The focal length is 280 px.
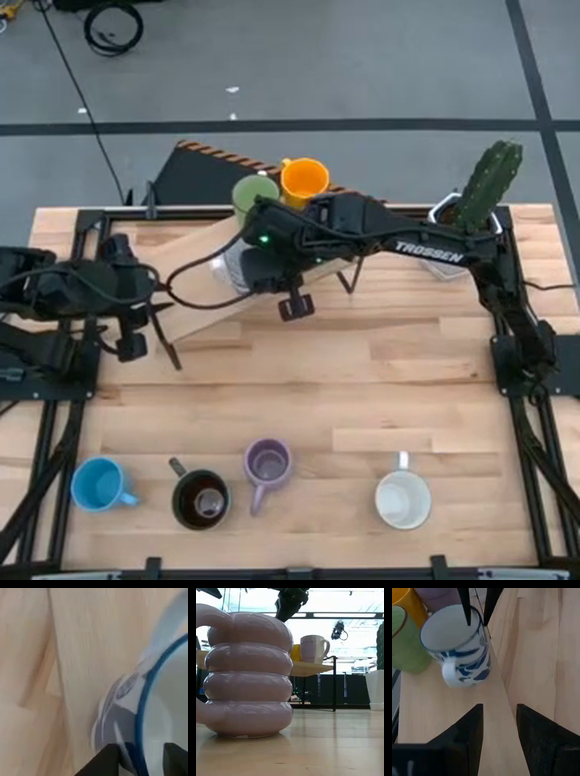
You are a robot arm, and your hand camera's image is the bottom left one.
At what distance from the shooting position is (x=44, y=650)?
1.145ft

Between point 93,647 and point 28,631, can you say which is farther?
point 28,631

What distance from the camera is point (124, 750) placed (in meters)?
0.102

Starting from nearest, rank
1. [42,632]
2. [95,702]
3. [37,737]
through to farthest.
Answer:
[95,702] < [37,737] < [42,632]

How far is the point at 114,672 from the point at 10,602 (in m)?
0.200

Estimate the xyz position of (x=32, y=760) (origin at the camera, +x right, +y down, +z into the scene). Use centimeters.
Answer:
(-7.0, 9.1, 32.2)

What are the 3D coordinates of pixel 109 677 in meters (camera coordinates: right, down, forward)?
(0.012, -0.003, 0.209)

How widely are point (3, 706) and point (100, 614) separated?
172 millimetres

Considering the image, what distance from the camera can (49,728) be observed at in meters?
0.333

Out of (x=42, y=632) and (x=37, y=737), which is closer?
(x=37, y=737)

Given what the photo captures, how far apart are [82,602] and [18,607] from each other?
0.162 meters

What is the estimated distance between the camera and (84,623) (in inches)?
8.33

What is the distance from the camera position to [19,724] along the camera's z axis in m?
0.325

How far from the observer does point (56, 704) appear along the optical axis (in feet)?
1.117

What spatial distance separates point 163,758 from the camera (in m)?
0.100

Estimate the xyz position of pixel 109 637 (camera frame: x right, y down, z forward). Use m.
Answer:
(0.013, -0.033, 0.214)

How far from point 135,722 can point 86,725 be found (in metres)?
0.107

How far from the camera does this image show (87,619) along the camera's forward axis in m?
0.213

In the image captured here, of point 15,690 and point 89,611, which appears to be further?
point 15,690

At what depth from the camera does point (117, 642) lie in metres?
0.215

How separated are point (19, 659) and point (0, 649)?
2.4 cm

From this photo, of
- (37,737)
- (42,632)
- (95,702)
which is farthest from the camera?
(42,632)

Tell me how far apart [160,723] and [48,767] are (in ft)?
0.679
